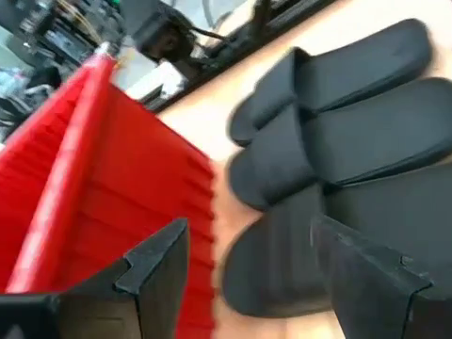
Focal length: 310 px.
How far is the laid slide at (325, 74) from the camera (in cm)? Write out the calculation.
True size ≈ 22.4 cm
Endpoints: (235, 110), (427, 35)
Size in pixels = √((427 - 235)² + (110 - 35)²) = 206 px
Distance = focal length × true size / size in pixels = 310 × 22.4 / 206 = 33.7 cm
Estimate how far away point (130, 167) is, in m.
0.303
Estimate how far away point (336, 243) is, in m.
0.085
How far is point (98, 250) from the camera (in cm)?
24.5
